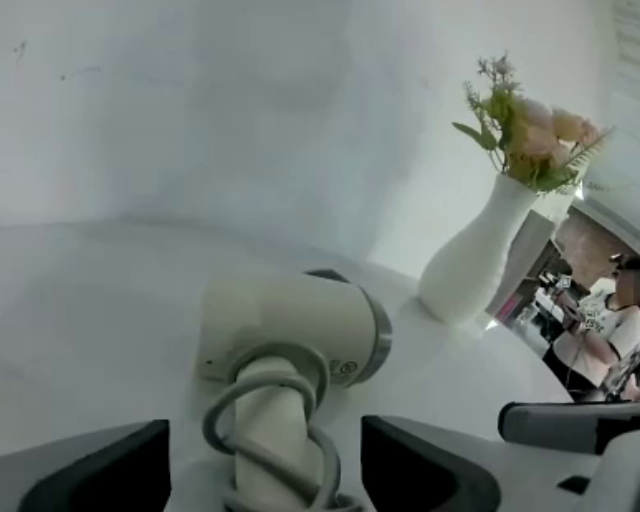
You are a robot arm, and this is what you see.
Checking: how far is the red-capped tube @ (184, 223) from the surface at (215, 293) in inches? Red-capped tube not visible.
What's the camera's distance to the surface at (329, 301) in inches? 5.3
Estimate the camera's range to the hair dryer. Answer in inches. 4.6
Could you estimate how far the surface at (262, 350) is from the camera in inches? 4.2
